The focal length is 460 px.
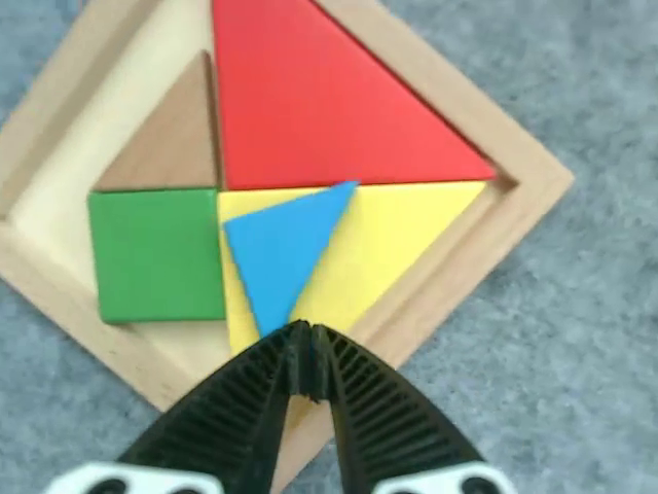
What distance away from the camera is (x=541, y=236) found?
122 mm

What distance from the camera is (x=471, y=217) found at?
11.5 cm

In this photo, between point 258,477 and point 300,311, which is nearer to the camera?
point 258,477

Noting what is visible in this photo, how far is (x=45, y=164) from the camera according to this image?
0.414 ft

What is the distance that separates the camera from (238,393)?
0.094 meters

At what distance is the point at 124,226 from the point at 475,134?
91 mm

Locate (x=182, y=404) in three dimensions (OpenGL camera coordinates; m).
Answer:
(-0.030, -0.030, -0.090)

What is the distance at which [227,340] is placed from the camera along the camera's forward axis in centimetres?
13.0

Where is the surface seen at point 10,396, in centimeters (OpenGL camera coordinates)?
(-10.0, -4.5, -14.0)

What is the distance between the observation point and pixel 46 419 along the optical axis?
140 millimetres

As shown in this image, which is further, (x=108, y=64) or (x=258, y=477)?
(x=108, y=64)

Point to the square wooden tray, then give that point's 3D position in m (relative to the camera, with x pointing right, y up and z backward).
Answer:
(535, 180), at (0.047, 0.016, -0.113)

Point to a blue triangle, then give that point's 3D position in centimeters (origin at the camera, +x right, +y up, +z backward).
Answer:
(283, 248), at (-1.4, 0.0, -11.7)

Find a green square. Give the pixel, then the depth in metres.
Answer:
[155, 252], 0.120 metres

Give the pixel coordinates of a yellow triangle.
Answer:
[411,227]

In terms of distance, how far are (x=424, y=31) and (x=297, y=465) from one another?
120mm

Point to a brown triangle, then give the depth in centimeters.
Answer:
(170,139), 11.8 centimeters

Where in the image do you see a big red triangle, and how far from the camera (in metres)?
(320, 98), 0.113 metres

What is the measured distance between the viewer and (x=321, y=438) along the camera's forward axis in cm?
12.6

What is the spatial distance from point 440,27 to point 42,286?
125mm

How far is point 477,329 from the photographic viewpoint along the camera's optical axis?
0.126m
